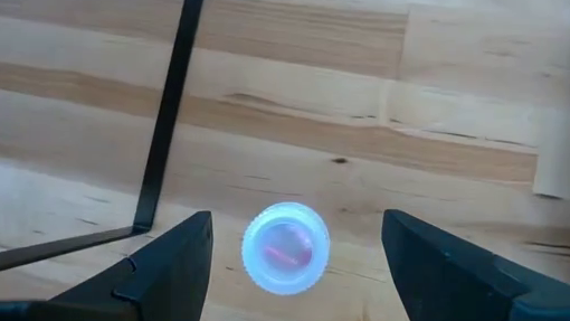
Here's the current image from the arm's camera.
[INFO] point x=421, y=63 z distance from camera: 7.7 in.
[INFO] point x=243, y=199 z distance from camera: 7.6 in.
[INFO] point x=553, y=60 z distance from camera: 7.5 in.
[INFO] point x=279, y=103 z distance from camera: 7.7 in.
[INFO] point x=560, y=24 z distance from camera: 7.6 in.
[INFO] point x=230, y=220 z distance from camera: 7.5 in.
